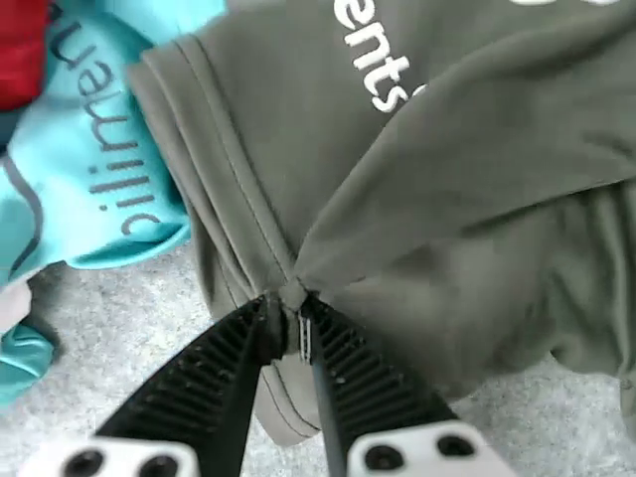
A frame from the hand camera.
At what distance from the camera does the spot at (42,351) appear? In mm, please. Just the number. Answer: 206
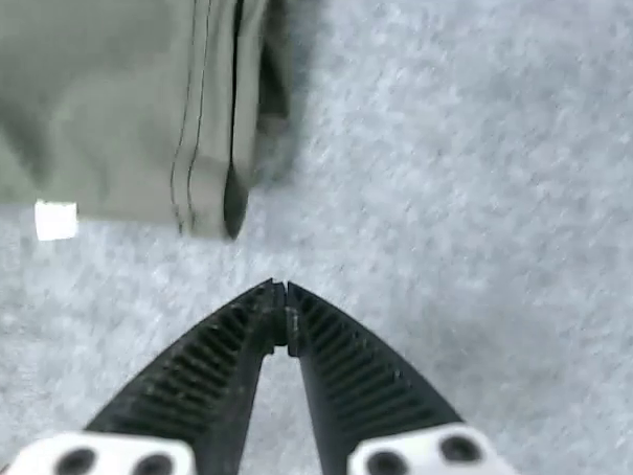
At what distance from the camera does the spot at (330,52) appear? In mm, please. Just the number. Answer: 189
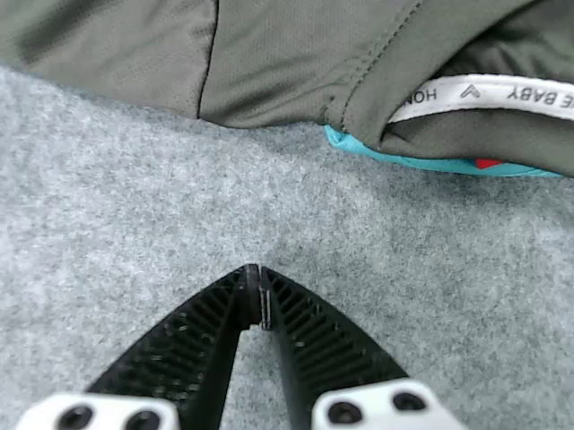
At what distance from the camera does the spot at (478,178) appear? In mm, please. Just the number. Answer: 146
